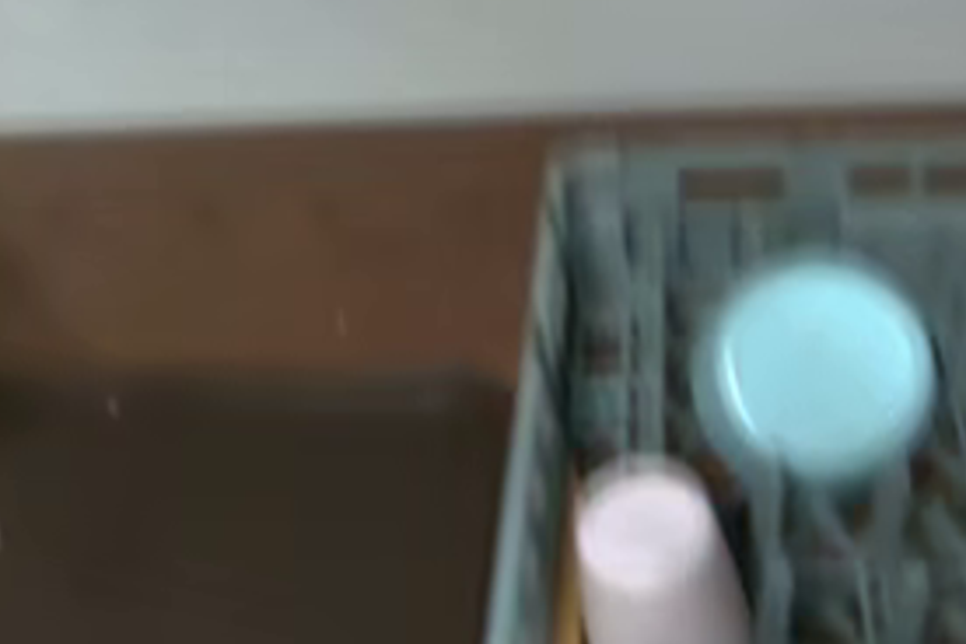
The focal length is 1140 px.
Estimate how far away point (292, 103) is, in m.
0.866
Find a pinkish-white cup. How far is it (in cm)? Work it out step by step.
Pixel: (663, 589)
Opposite edges: (583, 590), (737, 577)
Size in pixels = sqrt((737 - 583)^2 + (590 - 577)^2) = 155 px
Real size: about 6.3 cm
Distance from the camera = focal length * real size / size in pixels = 1140 * 6.3 / 155 = 46.3 cm
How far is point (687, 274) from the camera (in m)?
0.676
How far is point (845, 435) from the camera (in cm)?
50.5
